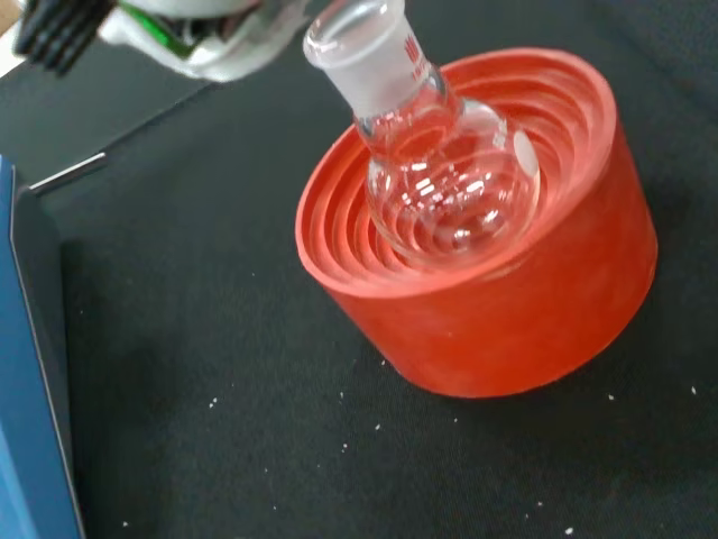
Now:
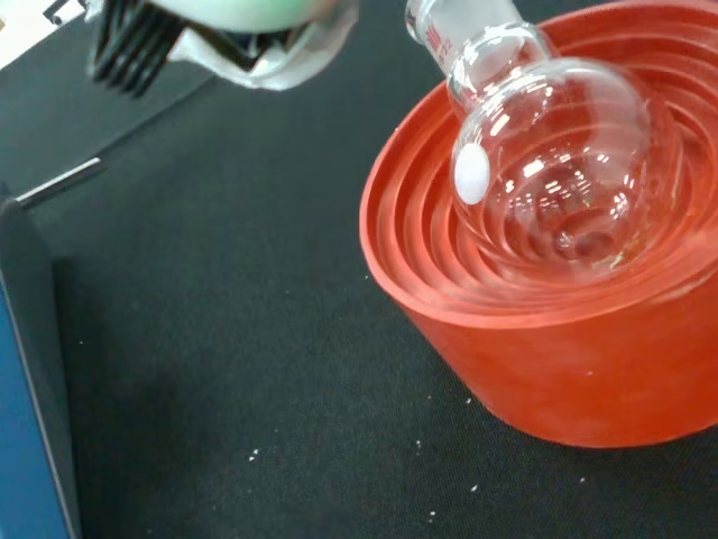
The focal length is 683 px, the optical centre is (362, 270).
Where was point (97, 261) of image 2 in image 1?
[97, 243]
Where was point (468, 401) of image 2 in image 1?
[382, 363]
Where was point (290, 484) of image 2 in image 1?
[240, 425]
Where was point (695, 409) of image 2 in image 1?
[532, 367]
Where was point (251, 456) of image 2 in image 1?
[211, 404]
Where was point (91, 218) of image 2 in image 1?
[94, 206]
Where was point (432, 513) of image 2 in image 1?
[344, 445]
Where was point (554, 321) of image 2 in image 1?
[417, 293]
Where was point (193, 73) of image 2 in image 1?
[193, 81]
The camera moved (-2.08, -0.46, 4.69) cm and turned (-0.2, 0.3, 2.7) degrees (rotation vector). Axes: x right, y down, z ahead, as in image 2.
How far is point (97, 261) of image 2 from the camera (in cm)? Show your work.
Match in image 1: (97, 243)
Lens distortion: small
Without the rotation = (97, 243) rotated by (0.2, -0.3, -2.7) degrees = (92, 253)
Shift in y = 253 - 261 = -8 px, too small to triangulate
Depth by eye ≈ 32.9 cm
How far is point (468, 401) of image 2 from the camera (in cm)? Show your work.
Match in image 1: (382, 363)
Lens distortion: small
Without the rotation = (382, 363) rotated by (0.2, -0.3, -2.7) degrees = (383, 360)
Shift in x = 383 - 468 = -85 px
Pixels from centre = 383 - 362 = 21 px
Depth = (focal length · move right - pixels from centre · move ahead) / shift = (683 · (-2.08) - 21 · 4.69) / (-85) = (-1420.64 - 98.49) / (-85) = -1519.13 / (-85) = 17.9 cm
